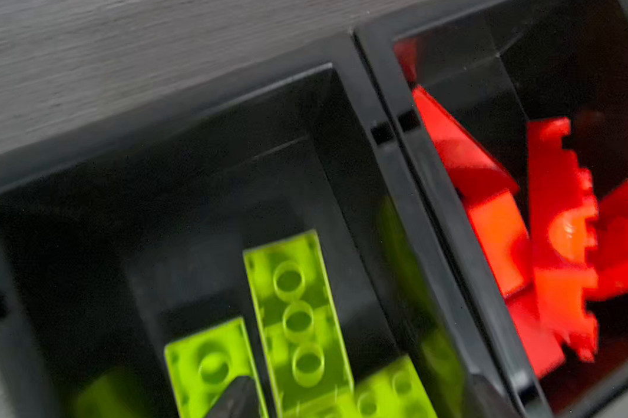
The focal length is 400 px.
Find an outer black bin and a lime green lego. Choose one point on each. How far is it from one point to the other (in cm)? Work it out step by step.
Outer black bin: at (539, 45), depth ≈ 19.7 cm
Lime green lego: at (304, 349), depth ≈ 15.7 cm
Gap in the image plane ≈ 16.8 cm
Depth gap = 19.7 - 15.7 = 4.0 cm
Total distance = √(gap in the image plane² + depth gap²) = √(16.8² + 4.0²) = 17.3 cm
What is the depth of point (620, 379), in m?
0.167
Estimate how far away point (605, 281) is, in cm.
17.4
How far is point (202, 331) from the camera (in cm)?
17.3
